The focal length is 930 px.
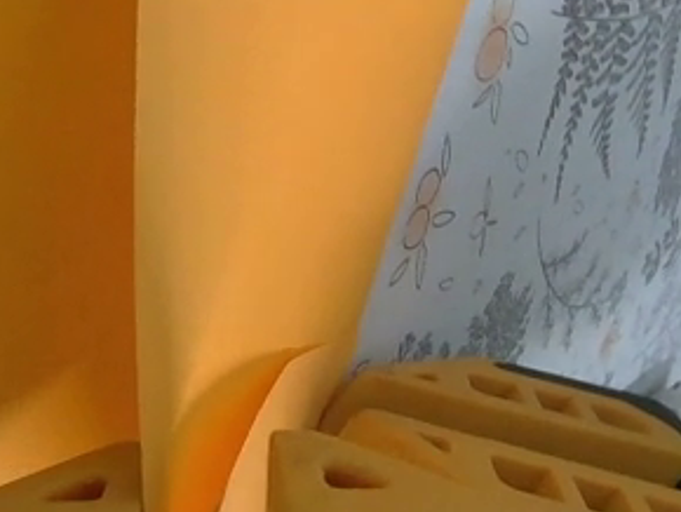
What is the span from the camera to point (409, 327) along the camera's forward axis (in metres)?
0.197

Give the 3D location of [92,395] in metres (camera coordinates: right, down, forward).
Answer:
(-0.029, 0.016, 0.109)

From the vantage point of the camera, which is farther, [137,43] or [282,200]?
[282,200]

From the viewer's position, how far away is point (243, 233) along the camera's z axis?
0.124m

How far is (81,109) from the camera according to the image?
0.300 feet

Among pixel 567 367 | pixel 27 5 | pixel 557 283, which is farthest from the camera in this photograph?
pixel 567 367

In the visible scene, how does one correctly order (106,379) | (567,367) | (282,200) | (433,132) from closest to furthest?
(106,379), (282,200), (433,132), (567,367)

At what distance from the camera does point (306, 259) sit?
5.61 inches

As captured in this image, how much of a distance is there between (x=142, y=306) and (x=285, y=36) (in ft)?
0.129

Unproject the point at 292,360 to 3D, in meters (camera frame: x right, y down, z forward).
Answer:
(-0.008, 0.016, 0.150)

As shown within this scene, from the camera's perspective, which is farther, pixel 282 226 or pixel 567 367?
pixel 567 367

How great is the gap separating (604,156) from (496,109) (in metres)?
0.093

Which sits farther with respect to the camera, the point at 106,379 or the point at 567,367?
the point at 567,367

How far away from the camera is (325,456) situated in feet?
0.289

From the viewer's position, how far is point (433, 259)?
195 millimetres

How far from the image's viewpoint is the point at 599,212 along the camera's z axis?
0.964ft

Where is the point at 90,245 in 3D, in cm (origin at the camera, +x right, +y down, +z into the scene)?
(-2.7, -0.1, 9.9)

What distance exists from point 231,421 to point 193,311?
0.081ft

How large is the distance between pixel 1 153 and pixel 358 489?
0.045 metres

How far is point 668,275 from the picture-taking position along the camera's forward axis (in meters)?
0.427

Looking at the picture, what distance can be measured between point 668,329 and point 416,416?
331mm

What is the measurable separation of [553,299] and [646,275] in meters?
0.119

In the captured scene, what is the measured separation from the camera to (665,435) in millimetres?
184
